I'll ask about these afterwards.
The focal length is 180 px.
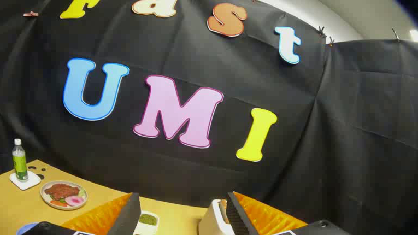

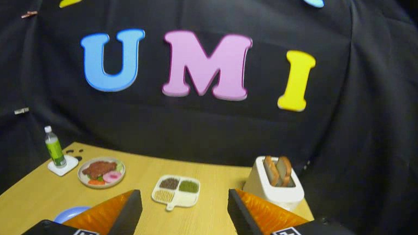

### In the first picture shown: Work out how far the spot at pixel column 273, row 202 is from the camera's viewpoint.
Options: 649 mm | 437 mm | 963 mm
963 mm

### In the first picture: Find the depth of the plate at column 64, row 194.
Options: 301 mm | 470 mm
470 mm

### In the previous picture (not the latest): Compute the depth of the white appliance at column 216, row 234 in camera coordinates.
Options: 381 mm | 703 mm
381 mm

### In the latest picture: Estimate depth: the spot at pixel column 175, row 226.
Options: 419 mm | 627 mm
419 mm

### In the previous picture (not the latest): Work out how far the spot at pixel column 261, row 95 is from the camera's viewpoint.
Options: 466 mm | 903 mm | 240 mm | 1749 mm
903 mm

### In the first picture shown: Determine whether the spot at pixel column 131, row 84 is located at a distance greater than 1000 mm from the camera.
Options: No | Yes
No

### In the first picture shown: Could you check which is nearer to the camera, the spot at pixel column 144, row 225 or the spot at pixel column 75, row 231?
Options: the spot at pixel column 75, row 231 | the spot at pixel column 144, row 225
the spot at pixel column 75, row 231

